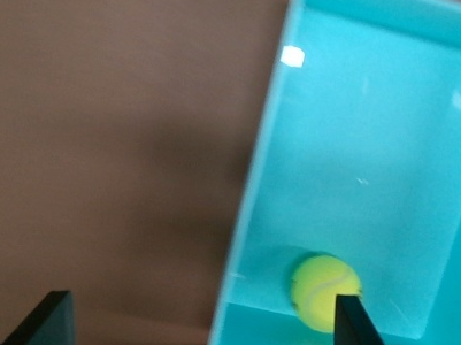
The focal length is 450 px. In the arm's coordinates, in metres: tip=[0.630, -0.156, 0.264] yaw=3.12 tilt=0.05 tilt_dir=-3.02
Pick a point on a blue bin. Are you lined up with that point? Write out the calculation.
Blue bin: at (424, 117)
Spot straight below the gripper: (208, 176)
Error right in the image: about 0.211 m
Error up in the image: about 0.054 m
Image right, in the arm's axes = (cos(yaw), sin(yaw)) = (cos(3.12), sin(3.12)) = (-1.000, 0.022)
Image up, in the arm's axes = (-sin(yaw), cos(yaw)) = (-0.022, -1.000)
Move = error right * image right + error up * image up = 0.211 * (-1.000, 0.022) + 0.054 * (-0.022, -1.000) = (-0.212, -0.049) m
Goal = tip + move = (0.630, -0.156) + (-0.212, -0.049) = (0.418, -0.205) m
Length of the move = sqrt((-0.212)^2 + (-0.049)^2) = 0.218 m
Lined up (within 0.02 m)? 0.218 >= 0.02, so no
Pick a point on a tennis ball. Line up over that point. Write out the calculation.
Tennis ball: at (322, 278)
Spot straight below the gripper: (208, 176)
Error right in the image: about 0.101 m
Error up in the image: about -0.089 m
Image right, in the arm's axes = (cos(yaw), sin(yaw)) = (cos(3.12), sin(3.12)) = (-1.000, 0.022)
Image up, in the arm's axes = (-sin(yaw), cos(yaw)) = (-0.022, -1.000)
Move = error right * image right + error up * image up = 0.101 * (-1.000, 0.022) + (-0.089) * (-0.022, -1.000) = (-0.099, 0.091) m
Goal = tip + move = (0.630, -0.156) + (-0.099, 0.091) = (0.531, -0.065) m
Length of the move = sqrt((-0.099)^2 + 0.091^2) = 0.134 m
Already lined up (within 0.02 m)? 0.134 >= 0.02, so no
